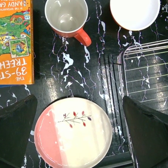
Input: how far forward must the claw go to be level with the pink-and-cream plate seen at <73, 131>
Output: Looks like 6.7 centimetres.
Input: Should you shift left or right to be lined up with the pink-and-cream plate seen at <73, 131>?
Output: The answer is left.
